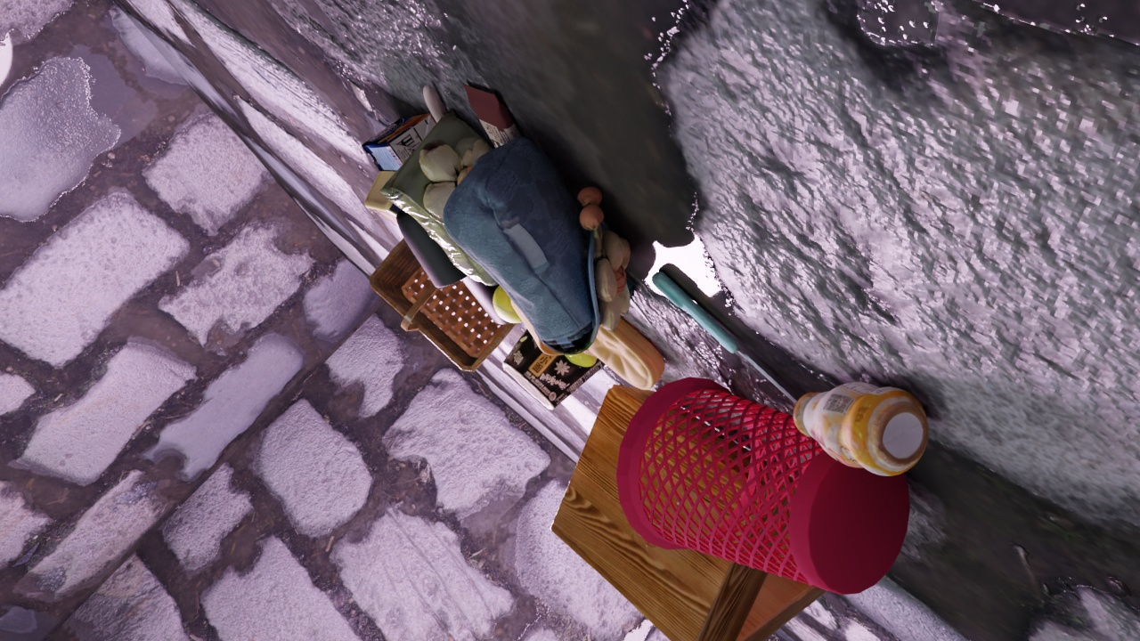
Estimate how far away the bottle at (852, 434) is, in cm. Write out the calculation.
Opposite edges: (794, 407), (927, 440)
Physical size ≈ 10.3 cm
Size in the image = √((927 - 794)² + (440 - 407)²) = 137 px
Focal length ≈ 820 px
Distance = focal length × physical size / size in the image = 820 × 10.3 / 137 = 61.6 cm
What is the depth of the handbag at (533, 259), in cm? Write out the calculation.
Opposite edges: (467, 173), (600, 325)
Physical size ≈ 18.1 cm
Size in the image = √((600 - 467)² + (325 - 173)²) = 202 px
Distance = focal length × physical size / size in the image = 820 × 18.1 / 202 = 73.5 cm
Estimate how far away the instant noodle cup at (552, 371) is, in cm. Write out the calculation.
Opposite edges: (517, 340), (578, 388)
Physical size ≈ 11.6 cm
Size in the image = √((578 - 517)² + (388 - 340)²) = 78 px
Distance = focal length × physical size / size in the image = 820 × 11.6 / 78 = 121.9 cm
